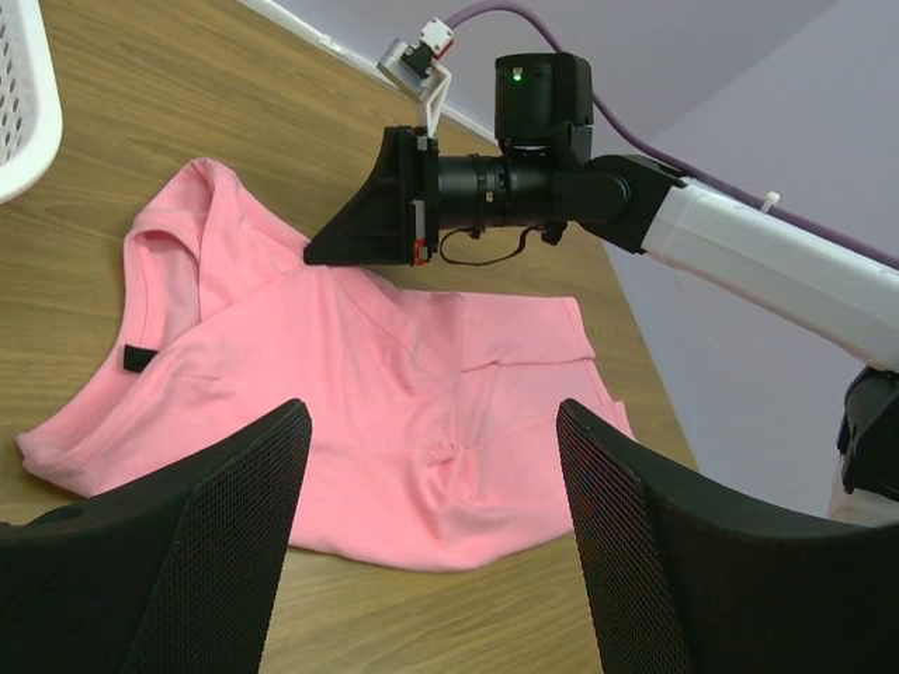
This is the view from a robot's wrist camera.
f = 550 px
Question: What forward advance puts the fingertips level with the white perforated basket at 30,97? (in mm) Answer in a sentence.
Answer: Moving straight along its axis, the tool tip reaches the level of the white perforated basket at 30,97 after 160 mm.

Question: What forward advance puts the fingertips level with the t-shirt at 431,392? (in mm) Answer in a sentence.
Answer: Moving straight along its axis, the tool tip reaches the level of the t-shirt at 431,392 after 183 mm.

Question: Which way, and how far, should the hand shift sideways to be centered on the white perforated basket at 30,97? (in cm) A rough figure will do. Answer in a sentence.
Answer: Centering the tool tip on the white perforated basket at 30,97 calls for a sideways translation of 18 cm to the left.

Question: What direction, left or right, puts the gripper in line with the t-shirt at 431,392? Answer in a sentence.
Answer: To bring the tool in line with the t-shirt at 431,392, nudge it left.

